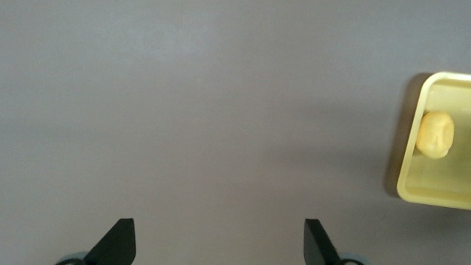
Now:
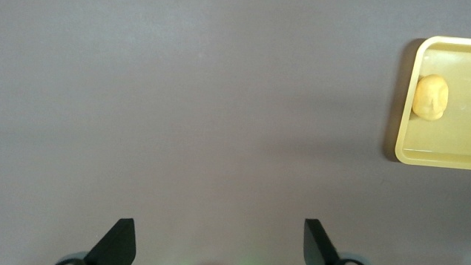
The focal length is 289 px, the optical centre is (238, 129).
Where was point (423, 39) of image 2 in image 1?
[428, 74]
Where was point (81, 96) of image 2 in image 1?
[76, 116]
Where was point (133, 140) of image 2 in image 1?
[126, 163]
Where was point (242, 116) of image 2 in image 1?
[239, 144]
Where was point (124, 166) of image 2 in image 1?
[117, 189]
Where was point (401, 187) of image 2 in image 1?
[402, 224]
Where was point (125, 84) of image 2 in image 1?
[121, 106]
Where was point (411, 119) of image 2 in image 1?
[414, 155]
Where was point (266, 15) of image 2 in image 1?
[267, 43]
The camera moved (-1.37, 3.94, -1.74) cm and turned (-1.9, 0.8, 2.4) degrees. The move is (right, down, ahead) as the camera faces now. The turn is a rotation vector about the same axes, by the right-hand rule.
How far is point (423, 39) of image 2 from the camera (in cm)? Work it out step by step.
In image 1: (428, 74)
Lens distortion: small
Corrected for the turn = (428, 74) rotated by (1.9, -0.8, -2.4) degrees = (421, 57)
Parallax in y = 57 - 39 = 18 px
Pixels from centre = 57 - 129 = -72 px
Depth = (focal length · move down - pixels from centre · move ahead) / parallax = (289 · 3.94 - (-72) · (-1.74)) / 18 = (1138.66 - 125.28) / 18 = 1013.38 / 18 = 56.3 cm
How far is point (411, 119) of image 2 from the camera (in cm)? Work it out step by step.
In image 1: (414, 155)
Lens distortion: small
Corrected for the turn = (414, 155) rotated by (1.9, -0.8, -2.4) degrees = (409, 138)
Parallax in y = 138 - 119 = 19 px
Pixels from centre = 138 - 129 = 9 px
Depth = (focal length · move down - pixels from centre · move ahead) / parallax = (289 · 3.94 - 9 · (-1.74)) / 19 = (1138.66 - (-15.66)) / 19 = 1154.32 / 19 = 60.8 cm
